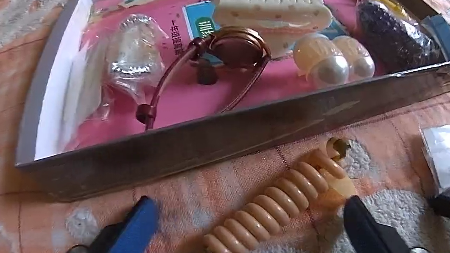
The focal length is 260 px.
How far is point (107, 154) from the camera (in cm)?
9.4
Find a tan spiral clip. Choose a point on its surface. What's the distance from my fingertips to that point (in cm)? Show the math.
Where the fingertips would meet: at (247, 200), depth ~ 13.1 cm
Tan spiral clip: at (264, 218), depth ~ 10.4 cm
Ahead = object depth - fingertip depth = 10.4 - 13.1 = -2.7 cm
Right of the fingertips ~ 0.7 cm
Down from the fingertips ~ 0.1 cm
Distance = sqrt(ahead**2 + right**2 + down**2) = sqrt((-2.7)**2 + 0.7**2 + 0.1**2) = 2.8 cm
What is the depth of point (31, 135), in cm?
9.6
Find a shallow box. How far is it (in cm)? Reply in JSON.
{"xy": [143, 157], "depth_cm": 10.5}
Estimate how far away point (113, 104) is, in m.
0.129
